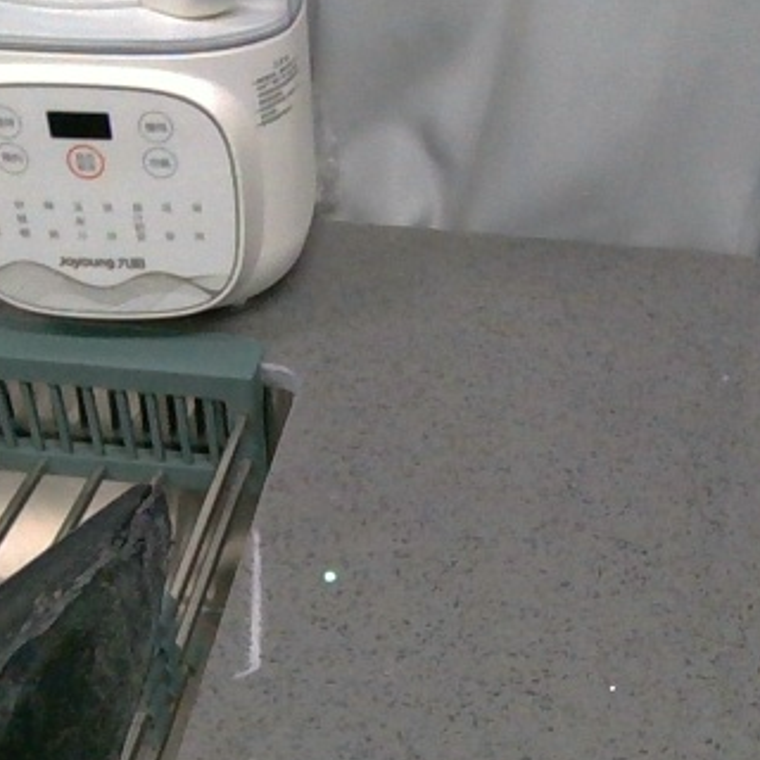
How far would the fingers have to move in a straight line to touch the white blender seen at (119, 70)?
Answer: Approximately 420 mm.
